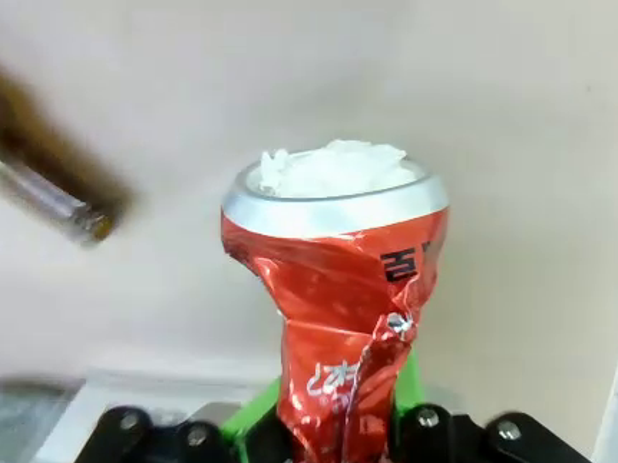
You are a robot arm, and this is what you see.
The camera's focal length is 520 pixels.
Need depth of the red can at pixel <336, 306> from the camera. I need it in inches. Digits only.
4.3
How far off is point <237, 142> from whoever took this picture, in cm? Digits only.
24.7
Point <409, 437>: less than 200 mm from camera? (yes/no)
Yes.
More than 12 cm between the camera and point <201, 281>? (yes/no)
Yes.
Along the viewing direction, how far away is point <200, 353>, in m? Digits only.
0.262
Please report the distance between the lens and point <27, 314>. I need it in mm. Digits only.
264
